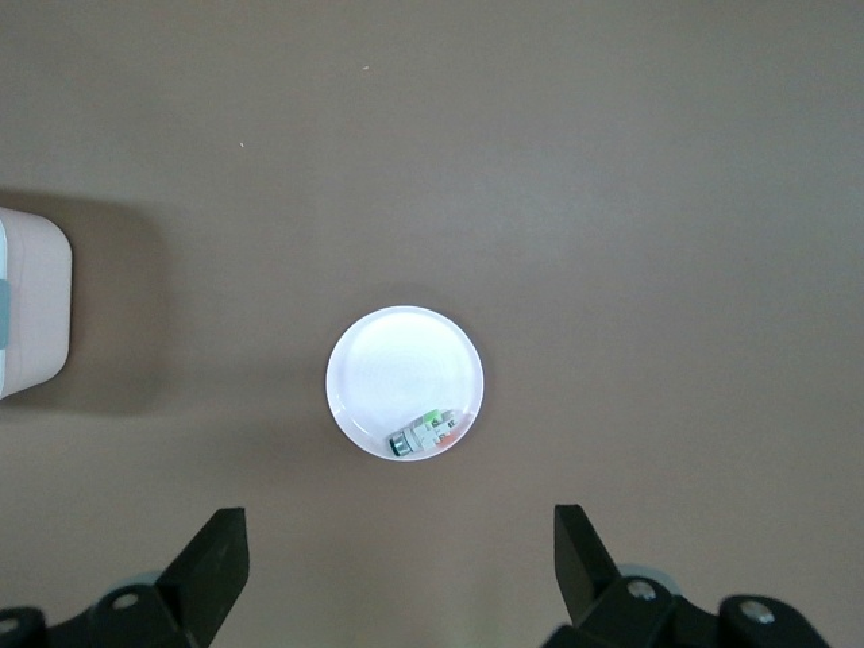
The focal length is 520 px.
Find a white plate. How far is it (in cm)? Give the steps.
Pixel: (407, 382)
Opposite edges: (326, 384), (483, 384)
Span in the image = 483 − 326 = 157 px
Physical span ≈ 18.5 cm
Depth = focal length × physical span ÷ span in the image = 520 × 18.5 ÷ 157 = 61.3 cm
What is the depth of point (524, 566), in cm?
65.0
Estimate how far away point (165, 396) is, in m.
0.627
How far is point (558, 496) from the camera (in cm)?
64.1
